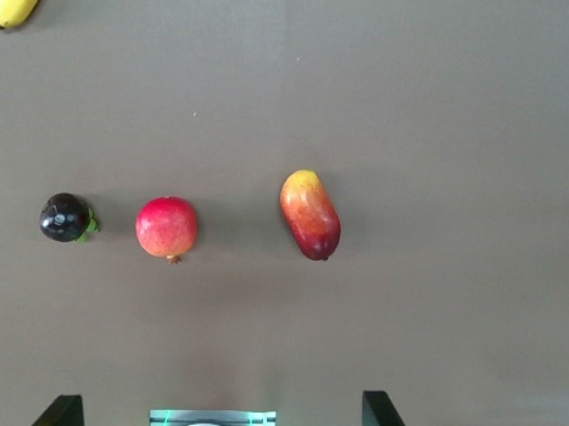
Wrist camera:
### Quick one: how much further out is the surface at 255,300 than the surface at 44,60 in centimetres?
10.4 cm

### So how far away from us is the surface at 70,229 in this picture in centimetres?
57.4 cm

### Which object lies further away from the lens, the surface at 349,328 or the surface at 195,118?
The surface at 349,328

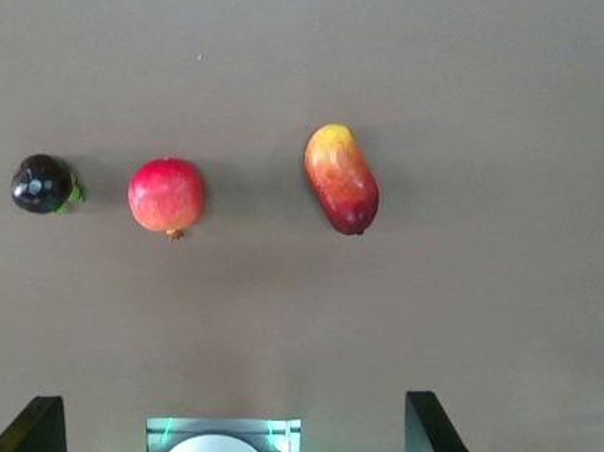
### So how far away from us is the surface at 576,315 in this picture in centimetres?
72.3 cm

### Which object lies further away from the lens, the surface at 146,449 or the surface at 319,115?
The surface at 146,449

